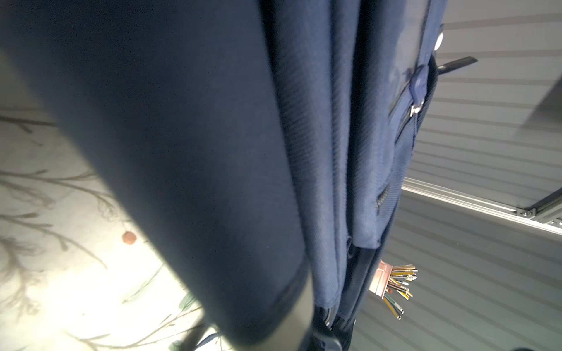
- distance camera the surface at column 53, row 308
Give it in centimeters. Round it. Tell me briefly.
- The distance between the lens and the surface at column 53, row 308 is 9cm.
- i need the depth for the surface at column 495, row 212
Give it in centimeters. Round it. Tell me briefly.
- The surface at column 495, row 212 is at a depth of 68cm.
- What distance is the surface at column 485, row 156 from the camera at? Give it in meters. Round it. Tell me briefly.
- The surface at column 485, row 156 appears at a camera distance of 0.56m.
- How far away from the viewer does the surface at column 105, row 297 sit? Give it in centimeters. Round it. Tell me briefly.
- Looking through the camera, the surface at column 105, row 297 is about 10cm away.
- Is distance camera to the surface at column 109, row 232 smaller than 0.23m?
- Yes
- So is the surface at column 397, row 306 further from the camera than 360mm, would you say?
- Yes
